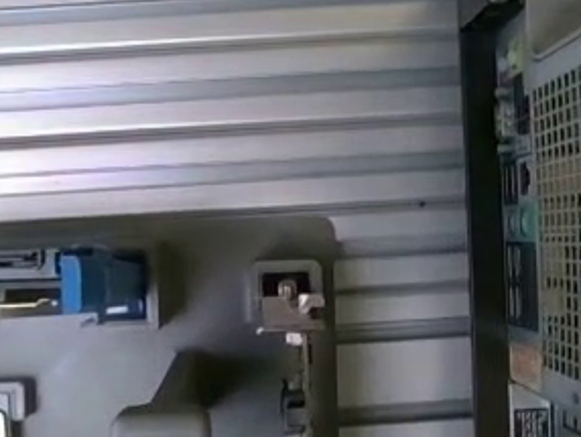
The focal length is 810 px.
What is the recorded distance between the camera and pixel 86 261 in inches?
8.45

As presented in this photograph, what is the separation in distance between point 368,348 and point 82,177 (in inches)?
6.20

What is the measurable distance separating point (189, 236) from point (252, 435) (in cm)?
9.7

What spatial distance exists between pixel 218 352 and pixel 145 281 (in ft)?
0.20

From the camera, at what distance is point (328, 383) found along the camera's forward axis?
37.5 cm

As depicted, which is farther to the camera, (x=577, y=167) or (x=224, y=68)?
(x=224, y=68)

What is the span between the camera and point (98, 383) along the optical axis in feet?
1.20

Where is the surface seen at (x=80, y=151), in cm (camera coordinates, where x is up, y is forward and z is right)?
(3.1, 37.6, -9.9)

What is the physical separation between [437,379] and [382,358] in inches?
1.10

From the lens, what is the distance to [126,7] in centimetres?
38.0

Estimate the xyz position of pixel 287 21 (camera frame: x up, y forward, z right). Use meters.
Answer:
(0.092, 0.384, -0.002)

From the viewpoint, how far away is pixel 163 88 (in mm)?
380

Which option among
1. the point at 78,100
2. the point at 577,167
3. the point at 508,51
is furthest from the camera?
the point at 78,100

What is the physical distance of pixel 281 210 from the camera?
0.38m

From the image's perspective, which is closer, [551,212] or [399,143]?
[551,212]

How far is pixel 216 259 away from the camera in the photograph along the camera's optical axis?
37.2 centimetres

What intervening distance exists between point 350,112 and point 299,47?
0.127ft

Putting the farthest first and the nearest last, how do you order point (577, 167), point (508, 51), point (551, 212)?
point (508, 51), point (551, 212), point (577, 167)

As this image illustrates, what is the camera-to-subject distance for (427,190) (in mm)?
384

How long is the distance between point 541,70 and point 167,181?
171mm

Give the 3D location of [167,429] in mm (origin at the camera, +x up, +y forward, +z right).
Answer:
(-62, 231, -36)

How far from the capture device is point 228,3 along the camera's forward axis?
383 millimetres

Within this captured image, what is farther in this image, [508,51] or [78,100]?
[78,100]
